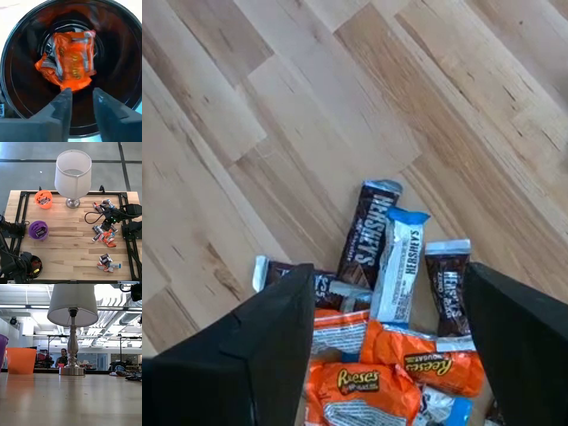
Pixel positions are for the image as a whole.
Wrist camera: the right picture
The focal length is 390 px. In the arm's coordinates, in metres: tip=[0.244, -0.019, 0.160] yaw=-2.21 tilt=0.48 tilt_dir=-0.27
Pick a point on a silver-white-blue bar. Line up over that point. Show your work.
Silver-white-blue bar: at (398, 266)
Going straight down, the gripper lands at: (417, 261)
Error right in the picture ≈ -0.013 m
Error up in the picture ≈ -0.003 m
Picture right, in the arm's axes = (cos(yaw), sin(yaw)) = (cos(-2.21), sin(-2.21)) = (-0.597, -0.803)
Picture up, in the arm's axes = (-sin(yaw), cos(yaw)) = (0.803, -0.597)
Move = error right * picture right + error up * picture up = -0.013 * (-0.597, -0.803) + (-0.003) * (0.803, -0.597) = (0.005, 0.012) m
New position = tip + move = (0.244, -0.019) + (0.005, 0.012) = (0.249, -0.007) m
Length of the move = sqrt(0.005^2 + 0.012^2) = 0.013 m
Lined up already (within 0.02 m)? 0.013 < 0.02, so yes
